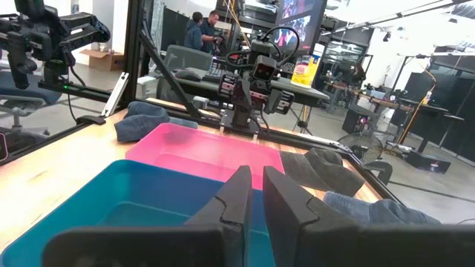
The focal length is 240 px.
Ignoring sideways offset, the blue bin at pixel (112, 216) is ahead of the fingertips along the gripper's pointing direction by 17.6 centimetres.
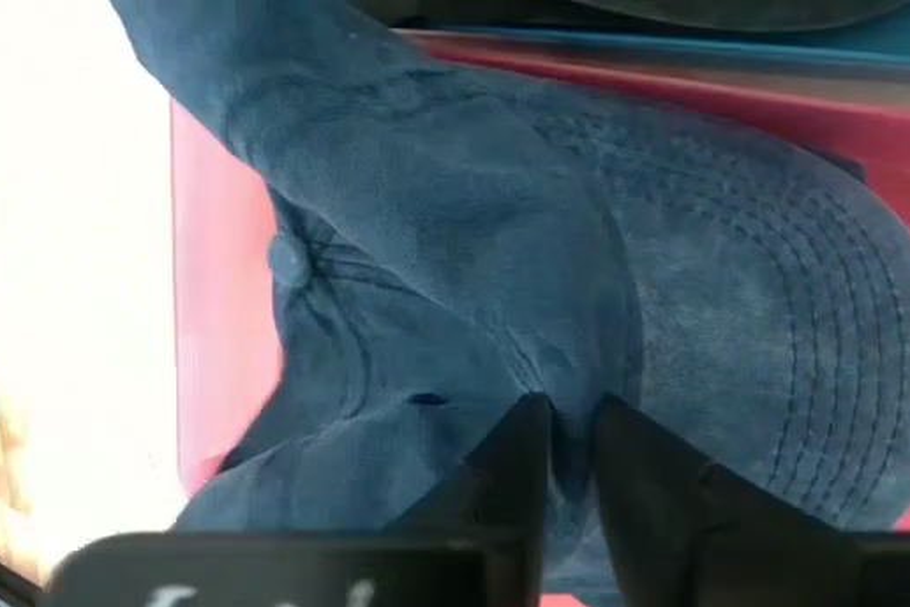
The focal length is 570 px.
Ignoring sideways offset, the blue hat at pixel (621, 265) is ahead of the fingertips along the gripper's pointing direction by 1.5 centimetres.
